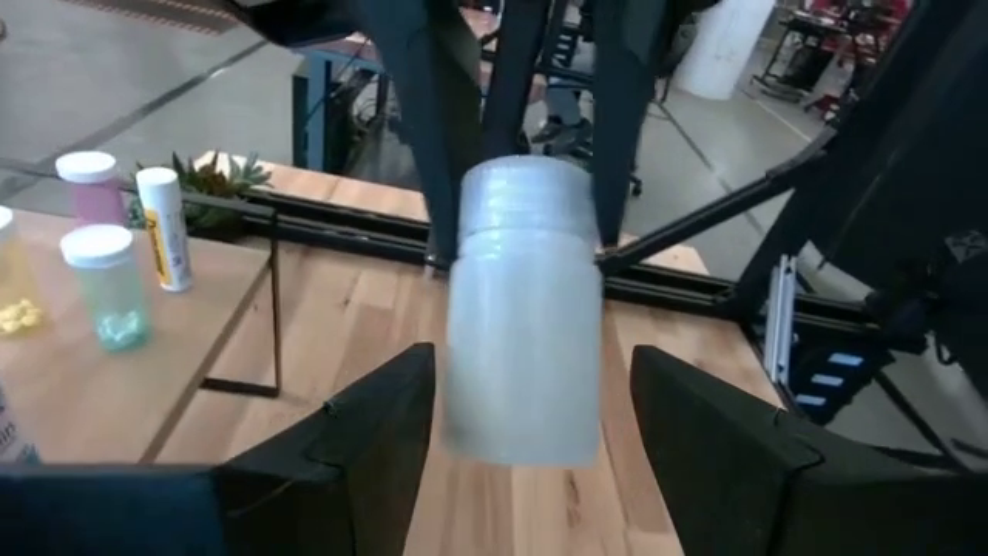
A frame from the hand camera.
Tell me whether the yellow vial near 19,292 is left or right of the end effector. Left, as far as I can tell.
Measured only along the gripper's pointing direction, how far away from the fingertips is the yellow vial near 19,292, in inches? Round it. 5in.
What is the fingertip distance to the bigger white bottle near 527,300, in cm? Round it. My estimate: 2cm.
